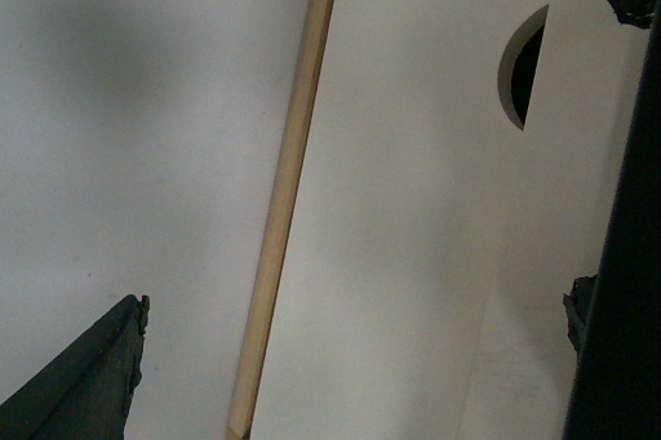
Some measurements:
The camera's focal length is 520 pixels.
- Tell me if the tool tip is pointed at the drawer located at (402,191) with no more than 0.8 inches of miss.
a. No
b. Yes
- a
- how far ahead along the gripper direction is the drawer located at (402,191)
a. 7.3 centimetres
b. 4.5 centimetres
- a
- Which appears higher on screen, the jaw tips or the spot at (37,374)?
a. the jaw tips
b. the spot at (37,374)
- a
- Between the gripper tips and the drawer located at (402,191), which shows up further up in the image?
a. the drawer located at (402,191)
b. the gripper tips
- a
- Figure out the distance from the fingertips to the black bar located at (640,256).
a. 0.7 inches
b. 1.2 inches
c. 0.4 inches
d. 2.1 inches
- d
